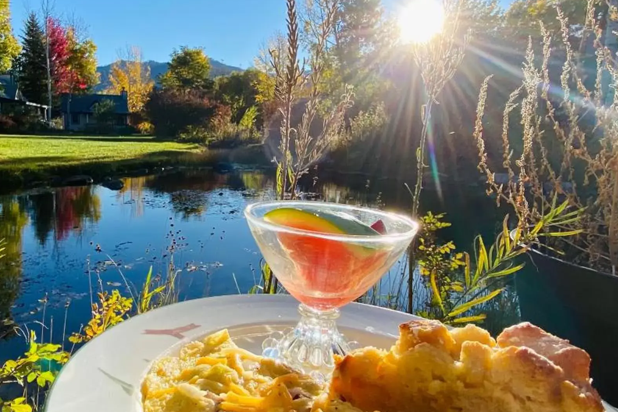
* **true width of the martini glass:** 3 inches
* **point-to-point distance the scone at pixel column 481, row 389–the martini glass at pixel column 323, row 268:** 3 inches
